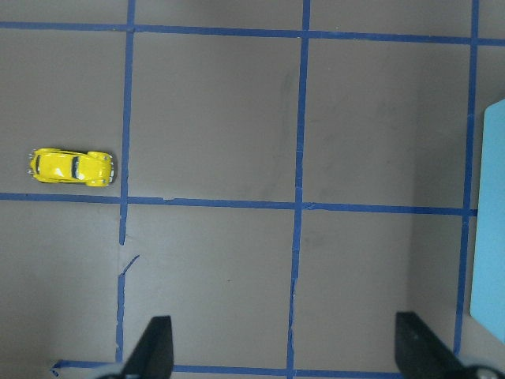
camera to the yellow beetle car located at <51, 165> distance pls 491 mm
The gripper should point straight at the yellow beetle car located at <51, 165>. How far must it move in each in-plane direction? left: 287 mm / up: 60 mm
